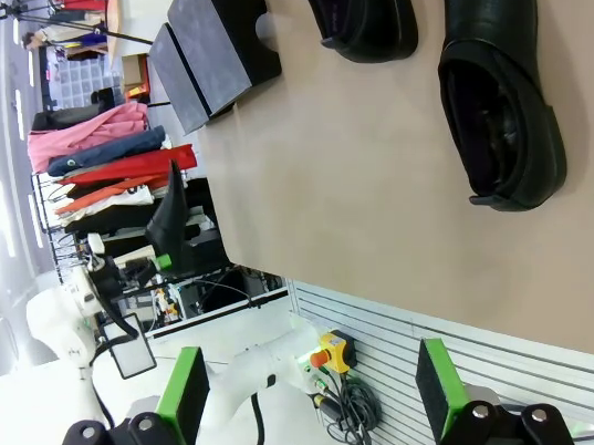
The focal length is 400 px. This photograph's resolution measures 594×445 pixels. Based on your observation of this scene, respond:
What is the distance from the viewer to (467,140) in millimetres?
293

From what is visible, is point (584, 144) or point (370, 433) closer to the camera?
point (584, 144)

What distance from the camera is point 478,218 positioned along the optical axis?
0.384m

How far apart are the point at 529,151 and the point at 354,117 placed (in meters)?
0.301

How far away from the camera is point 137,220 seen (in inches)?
79.70

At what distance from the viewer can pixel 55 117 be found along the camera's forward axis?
73.46 inches

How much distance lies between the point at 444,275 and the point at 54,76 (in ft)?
28.074

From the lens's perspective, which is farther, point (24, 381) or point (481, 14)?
point (24, 381)

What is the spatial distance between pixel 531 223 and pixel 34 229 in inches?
289.48

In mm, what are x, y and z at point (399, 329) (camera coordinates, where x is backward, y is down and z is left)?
(-764, 212, -205)

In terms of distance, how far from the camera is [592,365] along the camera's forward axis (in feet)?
1.321

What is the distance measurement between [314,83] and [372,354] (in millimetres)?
605

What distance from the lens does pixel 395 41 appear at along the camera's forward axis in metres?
0.374

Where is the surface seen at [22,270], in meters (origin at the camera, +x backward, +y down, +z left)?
(-4.878, 0.664, 4.002)

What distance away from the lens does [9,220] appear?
468.1 centimetres

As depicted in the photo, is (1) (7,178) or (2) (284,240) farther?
(1) (7,178)

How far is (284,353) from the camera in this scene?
1003 mm

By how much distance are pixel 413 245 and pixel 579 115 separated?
0.863 ft

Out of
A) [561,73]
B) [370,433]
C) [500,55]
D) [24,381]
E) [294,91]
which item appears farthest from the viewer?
[24,381]

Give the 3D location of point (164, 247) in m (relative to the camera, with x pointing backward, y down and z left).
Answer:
(-0.863, 0.054, 0.296)

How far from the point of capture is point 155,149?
6.791 feet

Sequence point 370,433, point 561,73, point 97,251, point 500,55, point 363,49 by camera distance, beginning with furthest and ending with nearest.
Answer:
point 370,433 > point 97,251 > point 363,49 > point 561,73 > point 500,55

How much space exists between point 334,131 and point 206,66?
31.7 centimetres
